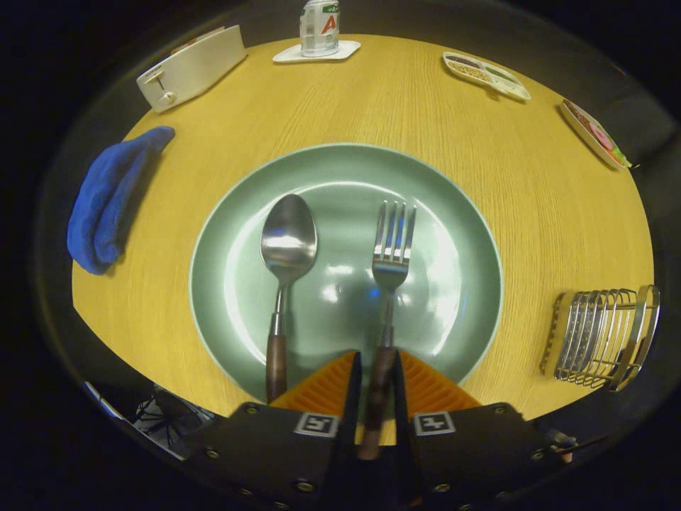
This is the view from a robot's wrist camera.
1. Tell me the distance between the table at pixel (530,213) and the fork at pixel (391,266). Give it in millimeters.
158 mm
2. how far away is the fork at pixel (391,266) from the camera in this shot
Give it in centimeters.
15.0 cm
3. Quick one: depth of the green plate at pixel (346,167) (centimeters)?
15.3 cm
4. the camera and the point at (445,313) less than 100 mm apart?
no
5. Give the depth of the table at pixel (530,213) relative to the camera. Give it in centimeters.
16.0 cm
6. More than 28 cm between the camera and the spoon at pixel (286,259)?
no
